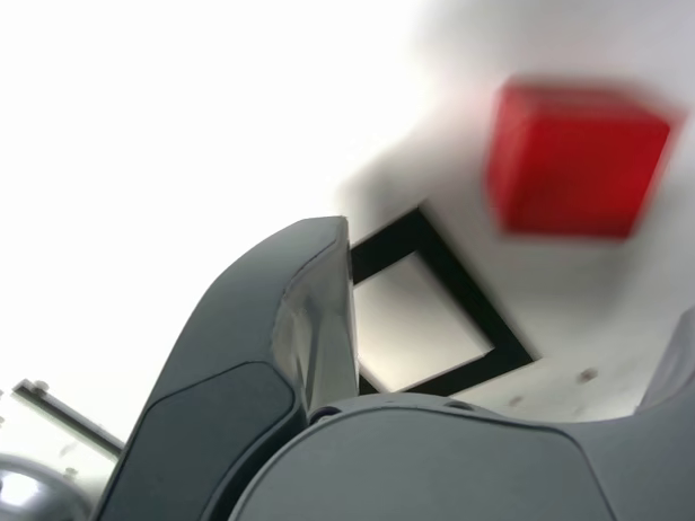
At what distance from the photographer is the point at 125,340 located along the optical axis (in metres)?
0.242

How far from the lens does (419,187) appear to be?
0.177 meters

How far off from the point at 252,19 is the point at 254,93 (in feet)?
0.080

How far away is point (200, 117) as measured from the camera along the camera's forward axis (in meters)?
0.170

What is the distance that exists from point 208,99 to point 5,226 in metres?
0.128

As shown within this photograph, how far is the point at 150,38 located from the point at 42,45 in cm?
4.3

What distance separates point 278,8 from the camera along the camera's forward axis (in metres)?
0.147

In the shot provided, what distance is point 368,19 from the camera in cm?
14.6

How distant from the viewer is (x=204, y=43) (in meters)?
0.155

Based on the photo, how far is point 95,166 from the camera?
0.610ft

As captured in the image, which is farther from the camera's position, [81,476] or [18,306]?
[81,476]

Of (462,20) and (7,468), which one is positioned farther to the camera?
(7,468)

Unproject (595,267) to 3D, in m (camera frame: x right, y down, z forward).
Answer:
(0.106, 0.003, 0.188)

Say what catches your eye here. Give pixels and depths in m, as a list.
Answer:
- red cube (577, 160): 0.121 m

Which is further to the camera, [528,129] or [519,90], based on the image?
[519,90]

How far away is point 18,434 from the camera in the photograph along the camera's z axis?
12.08 inches

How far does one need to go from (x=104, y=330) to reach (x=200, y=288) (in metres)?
0.071

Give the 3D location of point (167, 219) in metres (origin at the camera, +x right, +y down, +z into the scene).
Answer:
(-0.081, -0.018, 0.197)
